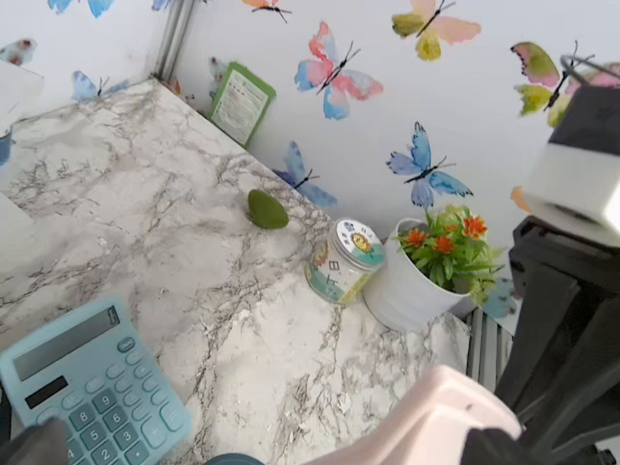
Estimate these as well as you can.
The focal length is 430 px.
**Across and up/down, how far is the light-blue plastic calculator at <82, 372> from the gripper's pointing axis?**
15.6 centimeters left, then 20.8 centimeters down

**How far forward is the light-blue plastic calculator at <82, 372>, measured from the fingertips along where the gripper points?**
21.2 centimeters

